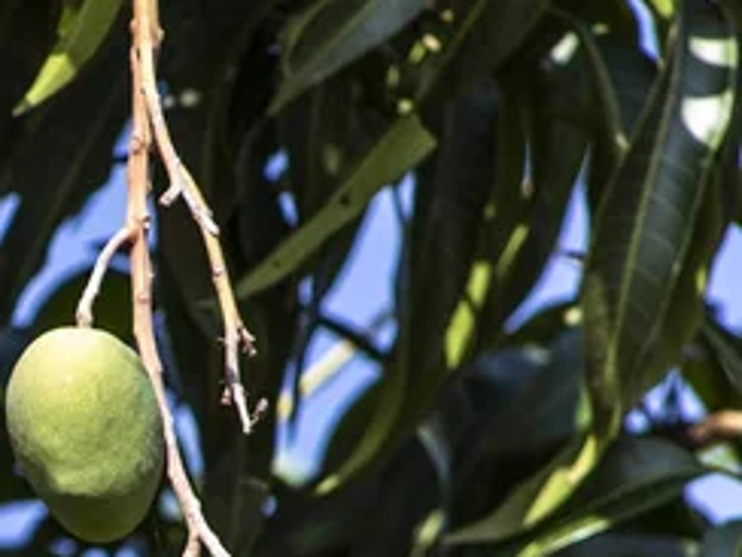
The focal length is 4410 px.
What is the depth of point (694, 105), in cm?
179.6
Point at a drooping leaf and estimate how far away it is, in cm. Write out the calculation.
Pixel: (658, 214)
Edge pixels: (600, 430), (713, 4)
Size in pixels = sqrt((713 - 600)**2 + (430 - 4)**2) = 441 px
True size ~ 17.8 cm
Depth = focal length * true size / size in pixels = 4410 * 17.8 / 441 = 178.0 cm
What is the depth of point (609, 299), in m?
1.78
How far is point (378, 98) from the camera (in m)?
1.97
